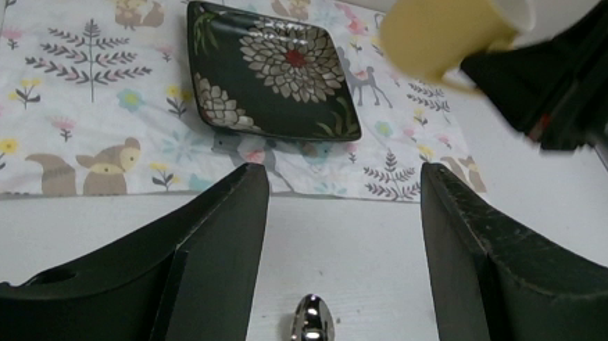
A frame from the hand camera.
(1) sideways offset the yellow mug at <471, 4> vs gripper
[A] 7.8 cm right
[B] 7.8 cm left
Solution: A
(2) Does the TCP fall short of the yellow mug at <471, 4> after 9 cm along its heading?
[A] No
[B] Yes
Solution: B
